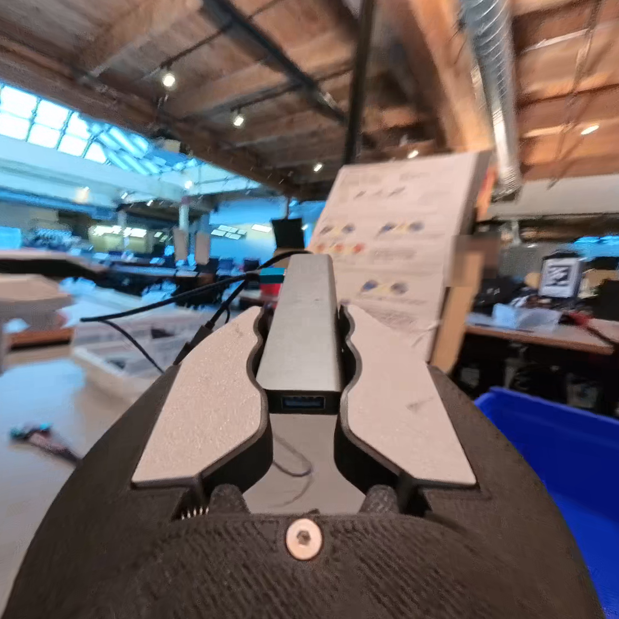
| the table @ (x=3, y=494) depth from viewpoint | 267mm |
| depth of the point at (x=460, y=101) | 3601mm |
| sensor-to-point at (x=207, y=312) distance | 782mm |
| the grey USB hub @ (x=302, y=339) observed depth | 110mm |
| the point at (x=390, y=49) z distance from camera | 3047mm |
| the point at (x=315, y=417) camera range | 478mm |
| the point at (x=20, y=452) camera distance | 327mm |
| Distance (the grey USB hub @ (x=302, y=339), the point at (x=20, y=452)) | 422mm |
